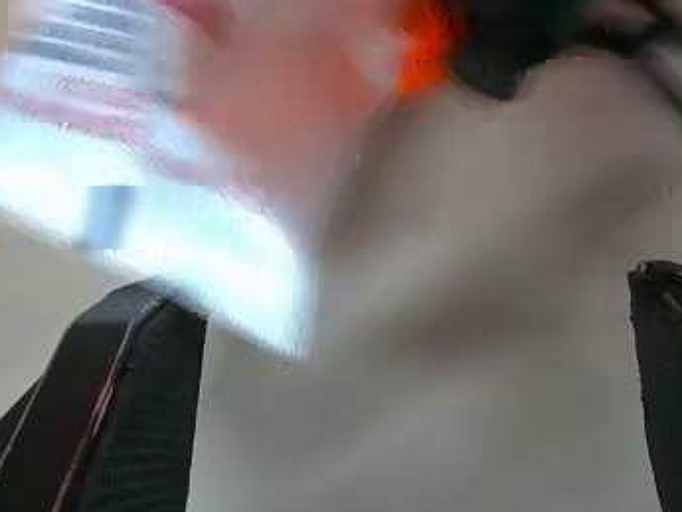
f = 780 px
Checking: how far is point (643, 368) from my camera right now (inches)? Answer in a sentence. The estimated depth of point (643, 368) from the camera is 3.6 in.
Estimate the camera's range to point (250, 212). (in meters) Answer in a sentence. From where the picture was taken, point (250, 212) is about 0.084 m away.
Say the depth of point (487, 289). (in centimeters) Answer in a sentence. The estimated depth of point (487, 289) from the camera is 10.8 cm.
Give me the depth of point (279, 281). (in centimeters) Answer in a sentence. The estimated depth of point (279, 281) from the camera is 8.6 cm.
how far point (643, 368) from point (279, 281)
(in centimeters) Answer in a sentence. Point (643, 368) and point (279, 281) are 4.4 cm apart.
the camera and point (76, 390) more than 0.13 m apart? no
